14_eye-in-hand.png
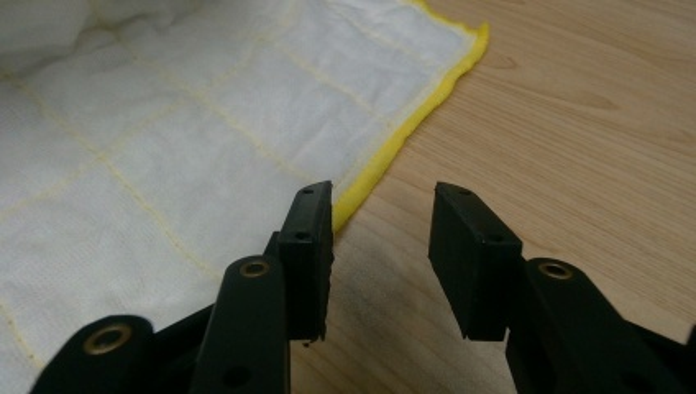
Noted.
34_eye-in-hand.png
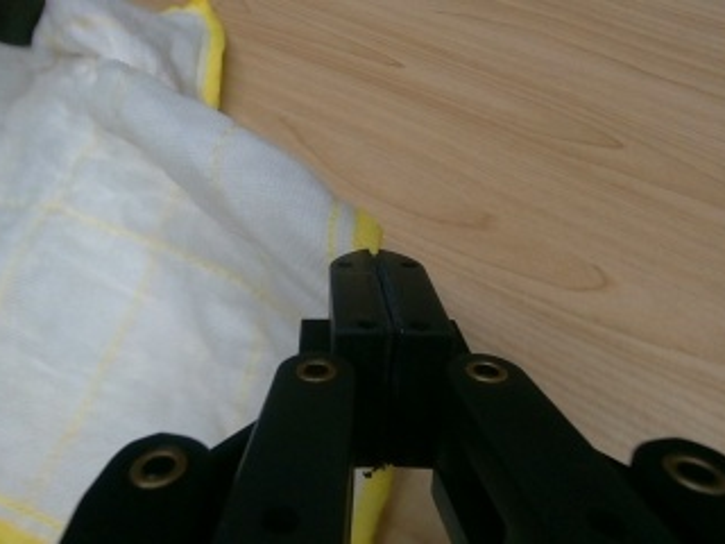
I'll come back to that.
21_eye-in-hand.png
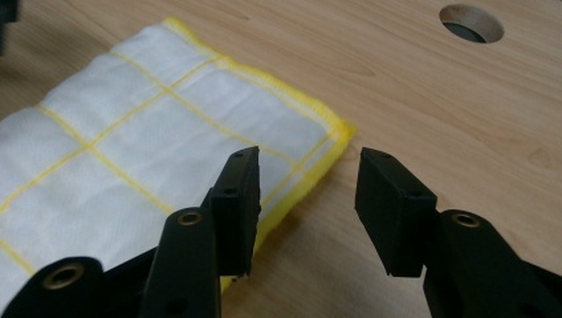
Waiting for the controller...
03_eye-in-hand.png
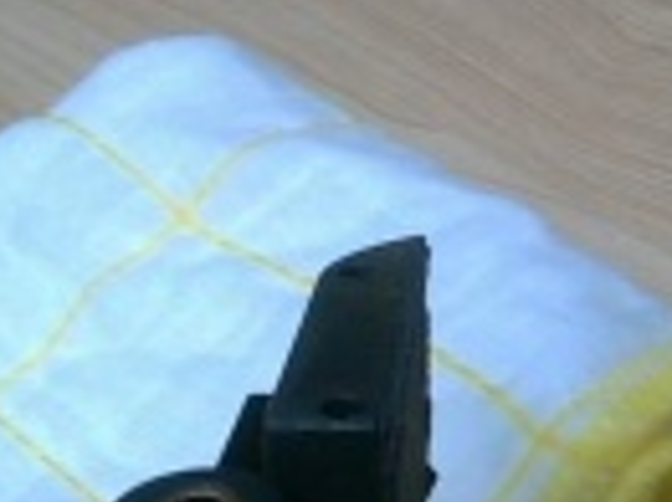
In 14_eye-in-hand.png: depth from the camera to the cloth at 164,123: Approximately 148 mm.
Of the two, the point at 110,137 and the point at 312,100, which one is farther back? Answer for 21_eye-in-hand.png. That's the point at 312,100.
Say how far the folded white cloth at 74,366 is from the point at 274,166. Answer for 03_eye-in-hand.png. They're about 48 mm apart.
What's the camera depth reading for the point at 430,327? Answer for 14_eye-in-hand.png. I'd say 112 mm.
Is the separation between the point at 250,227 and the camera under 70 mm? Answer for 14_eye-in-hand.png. Nope.
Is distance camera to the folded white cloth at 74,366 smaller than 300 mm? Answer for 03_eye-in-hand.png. Yep.
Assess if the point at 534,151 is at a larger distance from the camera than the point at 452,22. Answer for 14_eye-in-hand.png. Nope.
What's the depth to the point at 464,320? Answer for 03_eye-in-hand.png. Its depth is about 167 mm.
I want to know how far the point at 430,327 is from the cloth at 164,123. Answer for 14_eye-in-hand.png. I'd say 130 mm.
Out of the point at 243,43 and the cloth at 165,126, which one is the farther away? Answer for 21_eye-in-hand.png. The point at 243,43 is the farther one.
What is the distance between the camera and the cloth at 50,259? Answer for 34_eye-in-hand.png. It's roughly 162 mm from the lens.
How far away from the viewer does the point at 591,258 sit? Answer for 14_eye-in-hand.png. Its depth is about 127 mm.
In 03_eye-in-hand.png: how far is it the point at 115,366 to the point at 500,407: About 64 mm, straight-line.
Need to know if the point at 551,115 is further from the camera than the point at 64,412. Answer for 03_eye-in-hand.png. Yep.
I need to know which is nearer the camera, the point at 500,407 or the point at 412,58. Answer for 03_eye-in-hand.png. The point at 500,407 is in front.
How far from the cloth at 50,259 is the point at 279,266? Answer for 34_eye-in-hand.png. I get 82 mm.
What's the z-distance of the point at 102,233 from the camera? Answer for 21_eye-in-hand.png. I'd say 120 mm.
